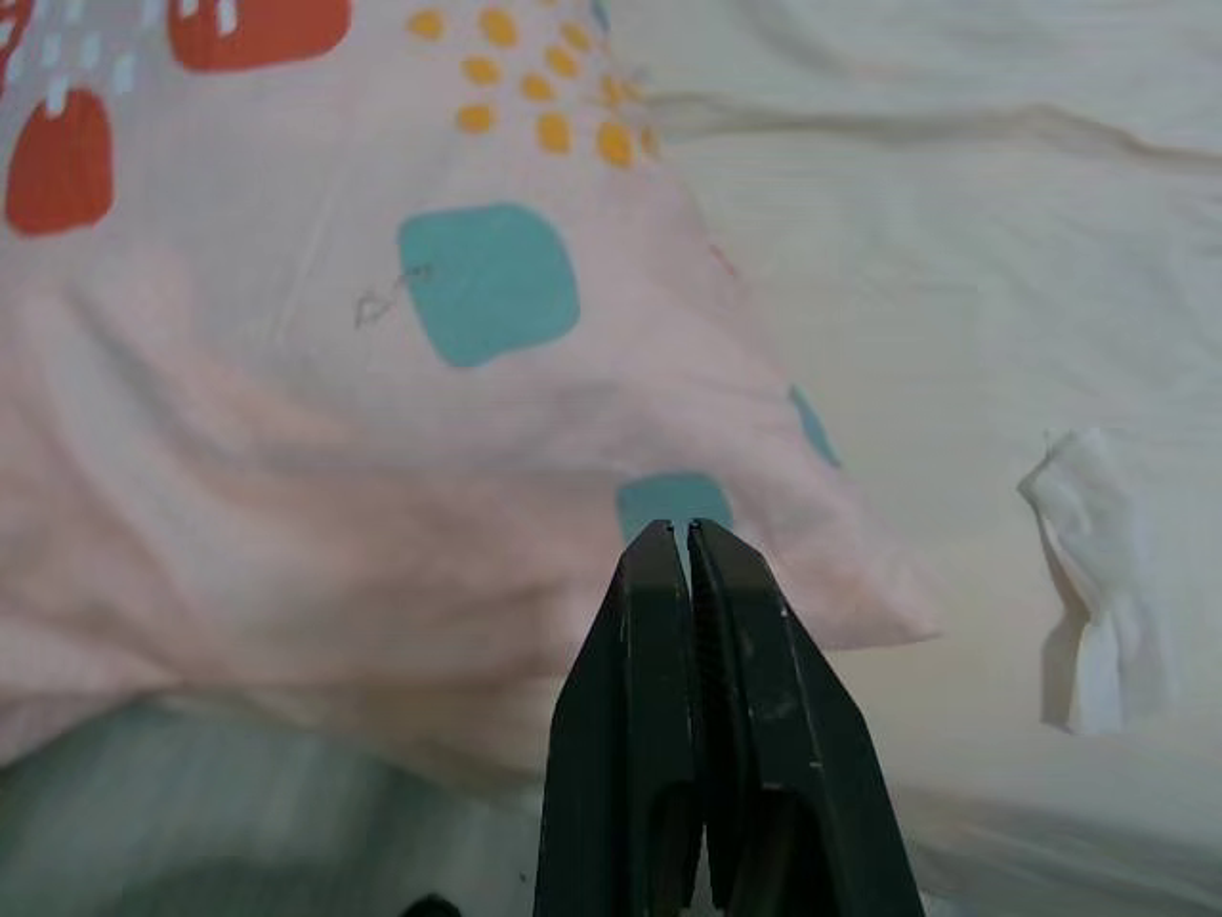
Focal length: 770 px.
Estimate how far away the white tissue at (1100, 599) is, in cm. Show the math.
True size ≈ 11.6 cm
Endpoints: (1068, 434), (1125, 725)
Apparent size = √((1125 − 1068)² + (725 − 434)²) = 297 px
Distance from the camera = focal length × true size / apparent size = 770 × 11.6 / 297 = 30.1 cm
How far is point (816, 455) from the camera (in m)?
0.222
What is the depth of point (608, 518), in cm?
21.3
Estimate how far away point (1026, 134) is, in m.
0.386
